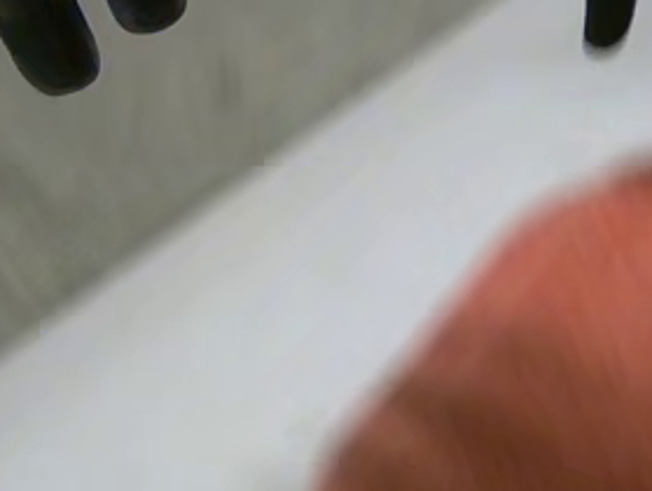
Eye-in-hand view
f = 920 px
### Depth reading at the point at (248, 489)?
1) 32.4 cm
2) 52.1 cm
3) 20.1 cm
1)

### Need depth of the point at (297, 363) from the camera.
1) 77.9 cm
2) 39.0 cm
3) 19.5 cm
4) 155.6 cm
2)

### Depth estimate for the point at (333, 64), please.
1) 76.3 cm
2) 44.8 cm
1)

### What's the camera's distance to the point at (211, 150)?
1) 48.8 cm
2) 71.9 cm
2)

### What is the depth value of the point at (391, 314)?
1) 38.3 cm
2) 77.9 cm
1)

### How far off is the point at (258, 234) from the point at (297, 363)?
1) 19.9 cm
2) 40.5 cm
1)

